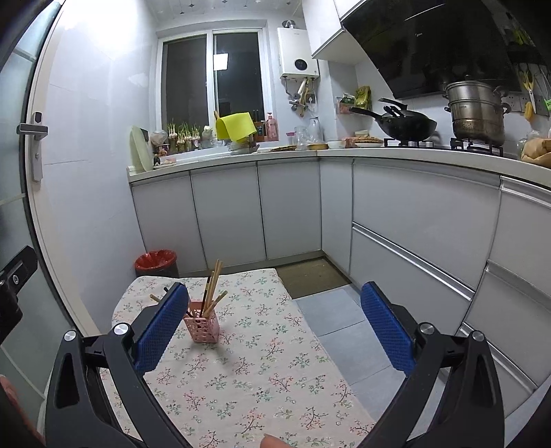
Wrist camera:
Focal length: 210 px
From where this photo was taken, how far away is point (357, 283) in mm?
1065
how far away is point (357, 283) from point (409, 271)
(in mm)
433
Estimate the true distance between point (166, 376) and point (184, 223). (in mm)
959
In terms of depth, which comes first from the camera: point (409, 271) or point (201, 325)?
point (201, 325)
I need to know which is nearer the camera, point (184, 223) or point (272, 387).
point (272, 387)
closer to camera: point (218, 69) or point (166, 376)?
point (166, 376)
Find the distance between point (272, 387) and point (218, 69). (in mm)
2199
